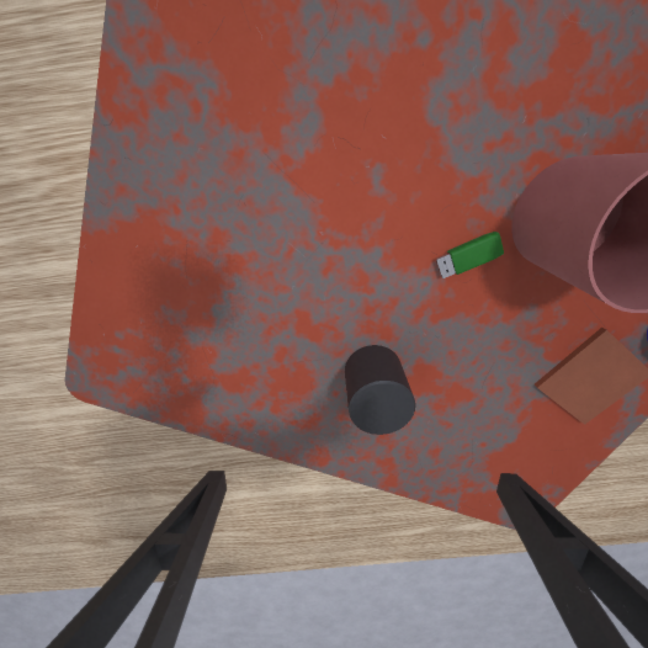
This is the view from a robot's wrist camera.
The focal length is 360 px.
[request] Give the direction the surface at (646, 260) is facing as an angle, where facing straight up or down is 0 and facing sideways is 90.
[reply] 89 deg
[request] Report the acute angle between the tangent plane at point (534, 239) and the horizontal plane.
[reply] 88 deg
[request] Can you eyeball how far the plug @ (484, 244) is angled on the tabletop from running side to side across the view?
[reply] 25 deg
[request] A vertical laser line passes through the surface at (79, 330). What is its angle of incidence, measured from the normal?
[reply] 0 deg
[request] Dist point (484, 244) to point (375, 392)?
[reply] 4.6 in
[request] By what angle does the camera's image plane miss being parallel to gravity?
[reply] 66 deg
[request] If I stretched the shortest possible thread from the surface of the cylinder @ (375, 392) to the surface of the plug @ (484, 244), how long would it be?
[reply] 2.5 in
